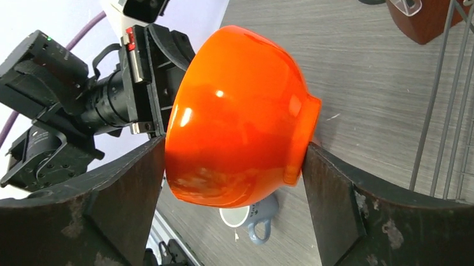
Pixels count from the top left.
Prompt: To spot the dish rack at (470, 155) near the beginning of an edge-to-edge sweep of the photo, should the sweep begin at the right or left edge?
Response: Right.

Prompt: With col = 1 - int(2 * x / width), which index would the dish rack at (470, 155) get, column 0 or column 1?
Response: Column 0.

